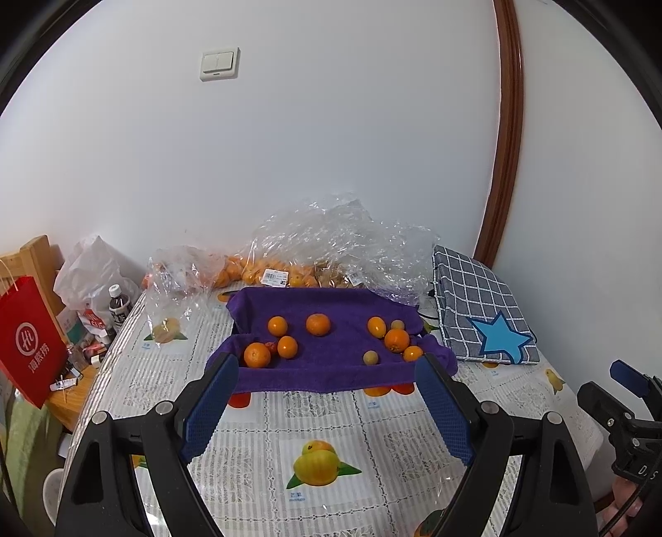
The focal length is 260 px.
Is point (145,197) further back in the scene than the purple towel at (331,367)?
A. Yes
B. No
A
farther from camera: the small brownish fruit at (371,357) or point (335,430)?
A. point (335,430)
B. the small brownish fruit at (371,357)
B
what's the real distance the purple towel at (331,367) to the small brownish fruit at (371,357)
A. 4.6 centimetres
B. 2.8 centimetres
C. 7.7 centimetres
C
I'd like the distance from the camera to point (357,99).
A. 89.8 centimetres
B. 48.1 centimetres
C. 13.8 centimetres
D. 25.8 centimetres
B
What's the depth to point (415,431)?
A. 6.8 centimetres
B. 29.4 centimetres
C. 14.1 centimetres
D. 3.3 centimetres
B
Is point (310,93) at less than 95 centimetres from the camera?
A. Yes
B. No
A
